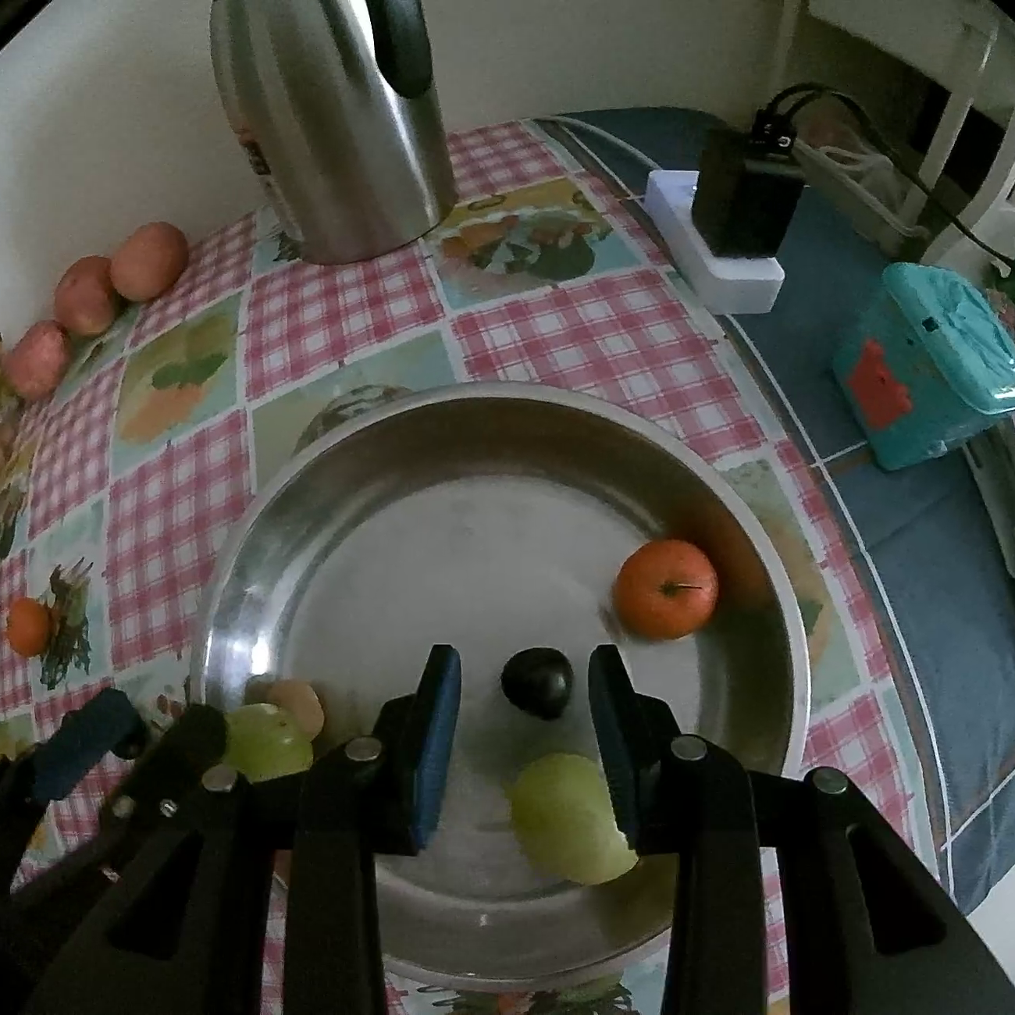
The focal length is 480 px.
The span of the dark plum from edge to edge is 2.6cm.
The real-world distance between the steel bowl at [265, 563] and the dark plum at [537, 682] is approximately 12.1cm.
